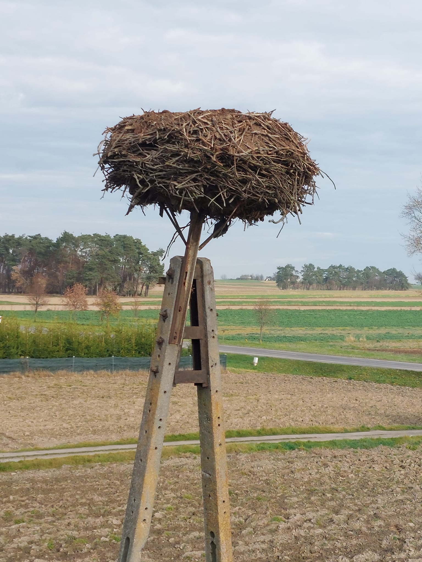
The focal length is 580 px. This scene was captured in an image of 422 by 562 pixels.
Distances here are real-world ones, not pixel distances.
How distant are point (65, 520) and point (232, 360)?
76.7 ft

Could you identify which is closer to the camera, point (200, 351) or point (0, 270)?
point (200, 351)

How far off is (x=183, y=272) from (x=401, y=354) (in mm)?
33203

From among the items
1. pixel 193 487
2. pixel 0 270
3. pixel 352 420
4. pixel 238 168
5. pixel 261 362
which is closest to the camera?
pixel 238 168

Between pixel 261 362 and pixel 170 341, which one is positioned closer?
pixel 170 341

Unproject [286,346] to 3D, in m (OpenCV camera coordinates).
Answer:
(5.21, 4.51, 40.12)

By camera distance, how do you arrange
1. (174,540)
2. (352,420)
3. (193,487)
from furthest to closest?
1. (352,420)
2. (193,487)
3. (174,540)

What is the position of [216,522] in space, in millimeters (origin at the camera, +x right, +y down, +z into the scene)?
(41, 1778, 4281)

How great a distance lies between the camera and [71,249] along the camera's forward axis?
2035 inches

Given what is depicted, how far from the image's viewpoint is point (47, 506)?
7973 mm

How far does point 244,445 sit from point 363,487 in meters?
3.28

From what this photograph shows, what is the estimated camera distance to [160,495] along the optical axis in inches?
340

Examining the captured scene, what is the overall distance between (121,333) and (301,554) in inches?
815

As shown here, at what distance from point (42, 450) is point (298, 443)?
532cm

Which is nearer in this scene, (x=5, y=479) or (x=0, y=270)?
(x=5, y=479)

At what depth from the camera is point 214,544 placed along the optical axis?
4340 millimetres

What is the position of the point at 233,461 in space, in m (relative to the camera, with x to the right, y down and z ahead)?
(0.41, 3.36, 10.80)

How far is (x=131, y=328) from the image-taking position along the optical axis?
2675 centimetres

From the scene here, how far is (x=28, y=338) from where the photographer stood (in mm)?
24500

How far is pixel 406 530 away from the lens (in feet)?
23.6

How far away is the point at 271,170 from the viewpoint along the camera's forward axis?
3.86m

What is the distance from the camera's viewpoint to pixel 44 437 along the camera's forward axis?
12906mm

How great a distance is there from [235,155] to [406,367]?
27.6 metres
